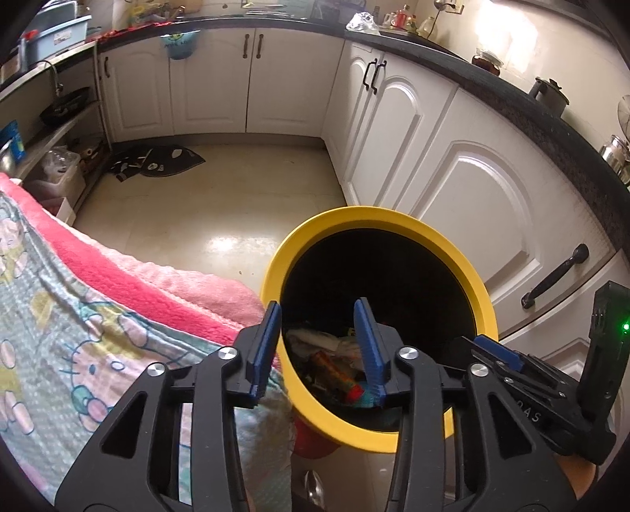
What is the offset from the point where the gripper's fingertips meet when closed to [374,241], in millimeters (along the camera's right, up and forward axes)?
(77, 47, 177)

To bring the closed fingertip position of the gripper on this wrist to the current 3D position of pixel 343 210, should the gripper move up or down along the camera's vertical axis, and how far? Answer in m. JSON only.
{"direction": "up", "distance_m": 0.082}

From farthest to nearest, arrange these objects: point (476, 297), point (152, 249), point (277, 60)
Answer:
point (277, 60) > point (152, 249) > point (476, 297)

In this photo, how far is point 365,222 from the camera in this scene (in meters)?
0.288

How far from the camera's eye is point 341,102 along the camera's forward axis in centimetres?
93.7

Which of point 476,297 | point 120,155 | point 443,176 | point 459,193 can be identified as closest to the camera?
point 476,297

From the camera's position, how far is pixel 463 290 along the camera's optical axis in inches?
10.66

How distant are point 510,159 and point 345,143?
765 millimetres

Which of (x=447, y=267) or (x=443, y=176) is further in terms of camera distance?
(x=443, y=176)

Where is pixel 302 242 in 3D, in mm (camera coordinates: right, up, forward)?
(-13, 9, 245)

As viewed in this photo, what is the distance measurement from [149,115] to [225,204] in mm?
728

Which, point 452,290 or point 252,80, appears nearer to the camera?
point 452,290

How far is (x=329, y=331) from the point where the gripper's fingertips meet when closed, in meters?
0.282

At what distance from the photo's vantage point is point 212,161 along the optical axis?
3.694 feet

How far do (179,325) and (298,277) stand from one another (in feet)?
0.509

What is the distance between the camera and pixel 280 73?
36.31 inches

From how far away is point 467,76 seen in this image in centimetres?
26.6

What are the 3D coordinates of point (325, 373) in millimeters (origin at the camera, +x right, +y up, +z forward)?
(15, -179, 322)

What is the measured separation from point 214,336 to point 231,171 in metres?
1.128

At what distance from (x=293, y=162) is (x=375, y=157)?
24.96 inches

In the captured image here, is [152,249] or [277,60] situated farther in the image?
[277,60]

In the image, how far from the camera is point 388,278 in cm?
34.3

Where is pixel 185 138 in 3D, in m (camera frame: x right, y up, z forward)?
(-0.715, 0.620, 1.103)

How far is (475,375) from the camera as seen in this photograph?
0.202ft

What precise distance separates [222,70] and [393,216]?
1.110 m

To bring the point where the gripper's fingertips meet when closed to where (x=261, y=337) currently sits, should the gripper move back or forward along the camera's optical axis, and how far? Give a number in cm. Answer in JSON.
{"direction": "back", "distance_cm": 3.8}

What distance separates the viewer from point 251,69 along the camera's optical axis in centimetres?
87.8
